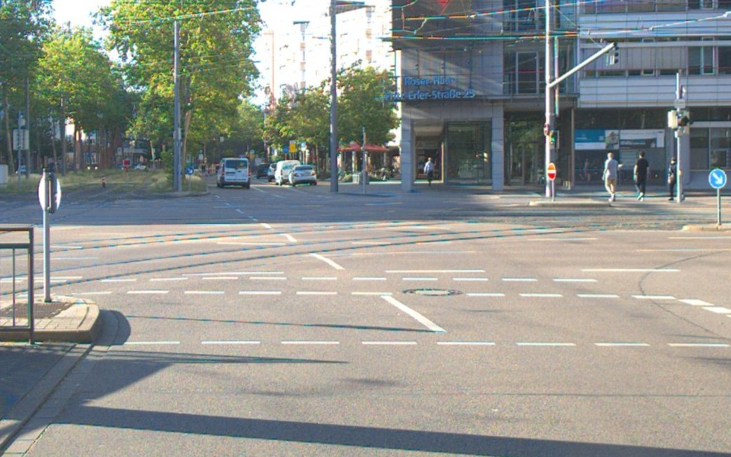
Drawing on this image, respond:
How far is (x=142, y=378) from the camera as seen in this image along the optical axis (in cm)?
834

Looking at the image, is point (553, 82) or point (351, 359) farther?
point (553, 82)

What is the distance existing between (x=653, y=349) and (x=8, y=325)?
18.5 ft

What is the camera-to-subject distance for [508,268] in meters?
17.6

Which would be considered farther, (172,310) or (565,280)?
(565,280)

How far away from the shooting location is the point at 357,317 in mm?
11840

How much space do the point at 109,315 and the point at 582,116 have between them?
54.1m

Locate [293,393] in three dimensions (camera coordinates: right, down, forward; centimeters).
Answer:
(-49, 108, 784)

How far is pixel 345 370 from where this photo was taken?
344 inches

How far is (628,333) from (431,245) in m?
11.1

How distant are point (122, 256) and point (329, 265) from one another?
424 cm

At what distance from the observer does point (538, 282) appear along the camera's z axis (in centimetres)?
1557

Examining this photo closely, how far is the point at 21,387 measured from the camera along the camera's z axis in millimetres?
7841

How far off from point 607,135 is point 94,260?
157 ft

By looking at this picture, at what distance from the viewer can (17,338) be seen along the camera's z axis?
32.5 ft

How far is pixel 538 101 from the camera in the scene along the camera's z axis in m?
63.1

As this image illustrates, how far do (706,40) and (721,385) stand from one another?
55063mm

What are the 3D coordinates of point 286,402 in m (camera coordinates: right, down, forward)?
(-0.53, 1.11, 7.70)

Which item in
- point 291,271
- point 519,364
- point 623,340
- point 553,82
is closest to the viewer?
point 519,364

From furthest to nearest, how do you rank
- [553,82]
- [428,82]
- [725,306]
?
[428,82], [553,82], [725,306]

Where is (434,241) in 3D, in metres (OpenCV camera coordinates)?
(1.39, 0.26, 23.42)

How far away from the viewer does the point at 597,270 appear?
17309mm
